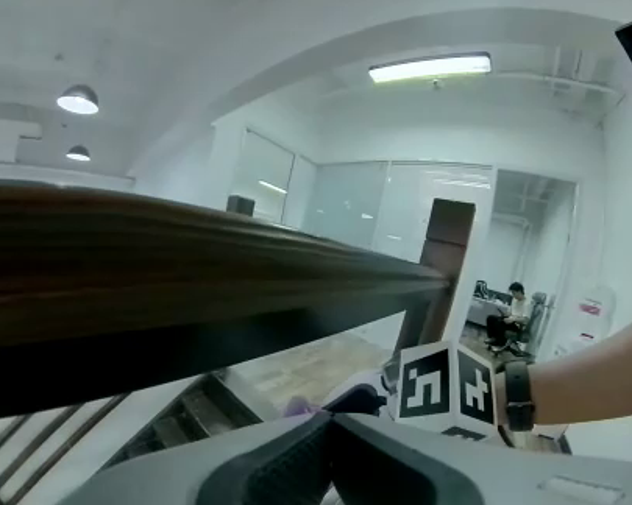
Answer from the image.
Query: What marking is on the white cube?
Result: Black and white square tag patterns
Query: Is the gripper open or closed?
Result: Closed
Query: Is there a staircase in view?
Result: Yes
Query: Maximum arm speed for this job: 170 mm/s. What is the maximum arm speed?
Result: The maximum arm speed is 170 mm/s.
Query: Looking at this photo, what's the depth of the point at (192, 190)? (in m) Roughly is fine. Leave out the unit.
Result: 2.6
